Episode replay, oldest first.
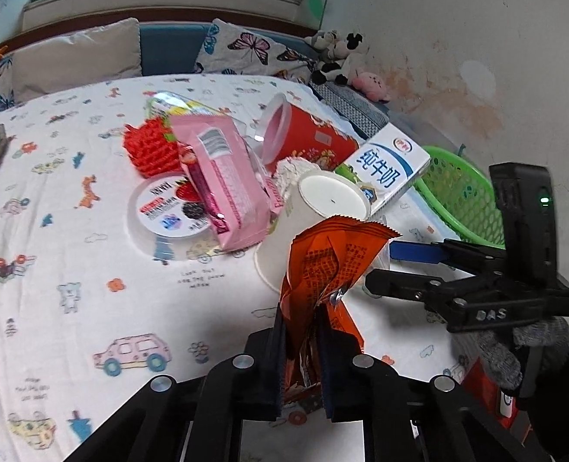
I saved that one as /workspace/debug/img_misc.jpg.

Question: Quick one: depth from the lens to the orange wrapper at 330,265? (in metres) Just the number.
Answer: 0.115

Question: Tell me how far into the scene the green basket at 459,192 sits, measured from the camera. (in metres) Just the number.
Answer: 0.528

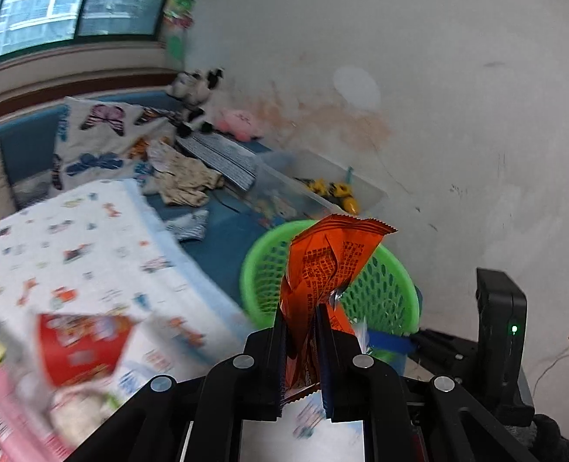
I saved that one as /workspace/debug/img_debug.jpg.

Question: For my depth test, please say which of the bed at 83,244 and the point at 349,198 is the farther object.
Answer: point at 349,198

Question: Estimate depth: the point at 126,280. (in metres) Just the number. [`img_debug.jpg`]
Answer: 0.316

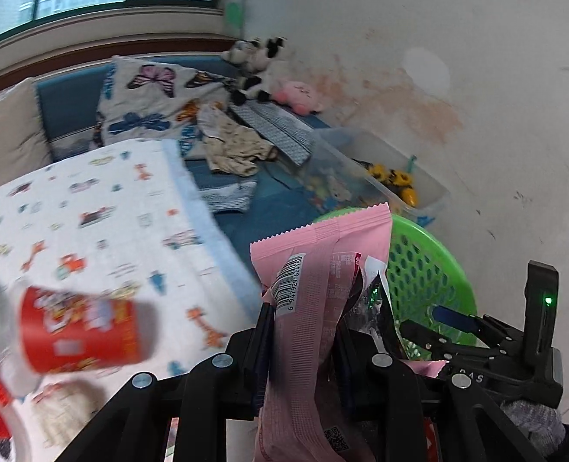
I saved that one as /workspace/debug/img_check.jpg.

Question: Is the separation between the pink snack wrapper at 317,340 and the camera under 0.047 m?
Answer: nope

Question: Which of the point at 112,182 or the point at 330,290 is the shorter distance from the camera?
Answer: point at 330,290

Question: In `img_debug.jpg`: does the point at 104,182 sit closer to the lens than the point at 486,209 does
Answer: yep

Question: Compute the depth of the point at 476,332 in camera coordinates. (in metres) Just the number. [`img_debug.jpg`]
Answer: 0.841

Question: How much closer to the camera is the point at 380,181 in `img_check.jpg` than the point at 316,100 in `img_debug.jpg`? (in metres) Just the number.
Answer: 0.305

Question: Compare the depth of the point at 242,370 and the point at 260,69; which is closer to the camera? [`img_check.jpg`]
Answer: point at 242,370

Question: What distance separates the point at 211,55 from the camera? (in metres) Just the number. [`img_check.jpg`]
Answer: 1.081

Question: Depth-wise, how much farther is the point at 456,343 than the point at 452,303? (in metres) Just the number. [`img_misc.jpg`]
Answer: 0.094

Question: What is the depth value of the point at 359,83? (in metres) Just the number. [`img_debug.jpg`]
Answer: 0.868

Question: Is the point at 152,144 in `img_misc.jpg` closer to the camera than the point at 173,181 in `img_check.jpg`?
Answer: yep

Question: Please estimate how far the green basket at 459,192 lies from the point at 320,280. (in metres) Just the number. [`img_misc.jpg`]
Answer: 0.586

